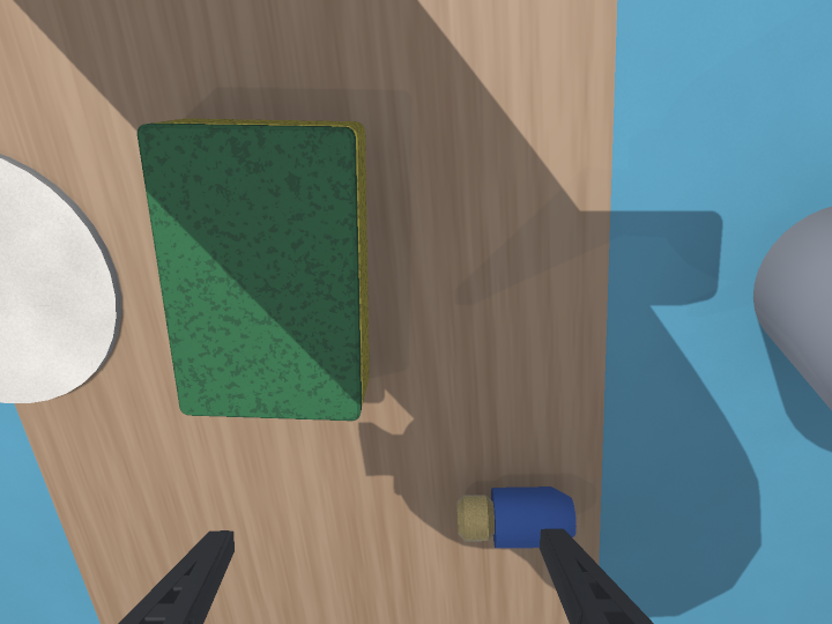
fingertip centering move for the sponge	Left: 3.8cm, then up: 5.2cm.
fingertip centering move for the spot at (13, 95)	Left: 12.0cm, then up: 10.3cm.
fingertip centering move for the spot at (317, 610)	Left: 3.4cm, then down: 11.5cm.
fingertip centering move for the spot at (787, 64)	Right: 12.1cm, then up: 11.0cm.
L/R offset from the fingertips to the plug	Right: 4.6cm.
